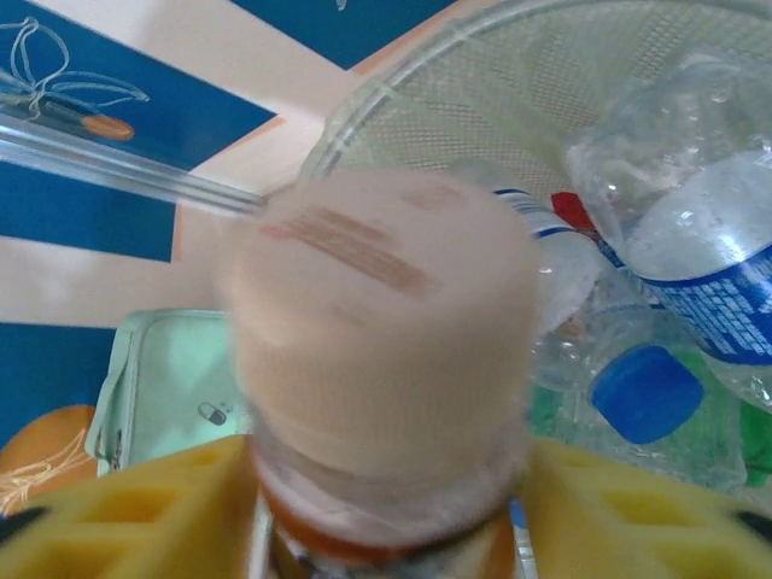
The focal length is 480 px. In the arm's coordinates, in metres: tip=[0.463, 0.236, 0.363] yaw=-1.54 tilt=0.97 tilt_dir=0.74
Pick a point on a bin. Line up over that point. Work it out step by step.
Bin: pixel (567, 60)
Going straight down, the gripper lands at: (390, 458)
Offset right in the picture ≈ 0.011 m
Offset up in the picture ≈ 0.132 m
Picture right, in the arm's axes = (cos(yaw), sin(yaw)) = (cos(-1.54), sin(-1.54)) = (0.031, -1.000)
Picture up, in the arm's axes = (-sin(yaw), cos(yaw)) = (1.000, 0.031)
Move = offset right * picture right + offset up * picture up = 0.011 * (0.031, -1.000) + 0.132 * (1.000, 0.031) = (0.132, -0.007) m
Target = tip + move = (0.463, 0.236) + (0.132, -0.007) = (0.595, 0.229) m
Distance to move = sqrt(0.132^2 + (-0.007)^2) = 0.132 m
Already lined up (within 0.02 m)? 0.132 >= 0.02, so no
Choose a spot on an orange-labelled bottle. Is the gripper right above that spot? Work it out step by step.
Orange-labelled bottle: pixel (386, 326)
Going straight down, the gripper lands at: (390, 458)
Offset right in the picture ≈ 0.027 m
Offset up in the picture ≈ 0.021 m
Picture right, in the arm's axes = (cos(yaw), sin(yaw)) = (cos(-1.54), sin(-1.54)) = (0.031, -1.000)
Picture up, in the arm's axes = (-sin(yaw), cos(yaw)) = (1.000, 0.031)
Move = offset right * picture right + offset up * picture up = 0.027 * (0.031, -1.000) + 0.021 * (1.000, 0.031) = (0.022, -0.026) m
Target = tip + move = (0.463, 0.236) + (0.022, -0.026) = (0.485, 0.210) m
Distance to move = sqrt(0.022^2 + (-0.026)^2) = 0.034 m
Lined up (within 0.02 m)? 0.034 >= 0.02, so no
